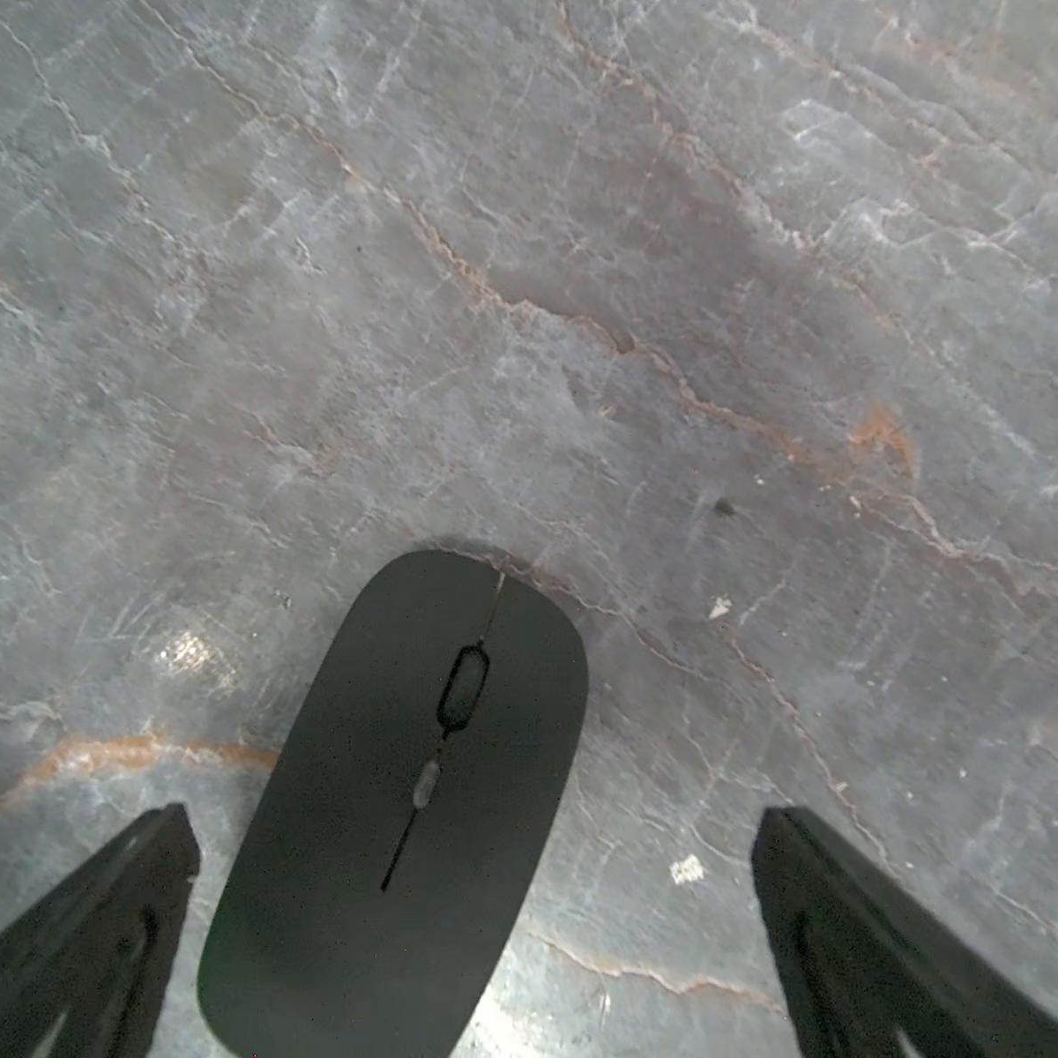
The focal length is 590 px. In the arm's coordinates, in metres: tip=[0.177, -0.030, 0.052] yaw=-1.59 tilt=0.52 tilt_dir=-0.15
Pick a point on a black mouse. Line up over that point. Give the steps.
Black mouse: pixel (405, 813)
Going straight down, the gripper lands at: (455, 789)
Offset right in the image ≈ -0.010 m
Offset up in the image ≈ -0.003 m
Image right, in the arm's axes = (cos(yaw), sin(yaw)) = (cos(-1.59), sin(-1.59)) = (-0.019, -1.000)
Image up, in the arm's axes = (-sin(yaw), cos(yaw)) = (1.000, -0.019)
Move = offset right · image right + offset up · image up = -0.010 · (-0.019, -1.000) + (-0.003) · (1.000, -0.019) = (-0.003, 0.010) m
New position = tip + move = (0.177, -0.030) + (-0.003, 0.010) = (0.174, -0.020) m
Distance to move = √((-0.003)² + 0.010²) = 0.010 m
Already lined up (within 0.02 m)? 0.010 < 0.02, so yes
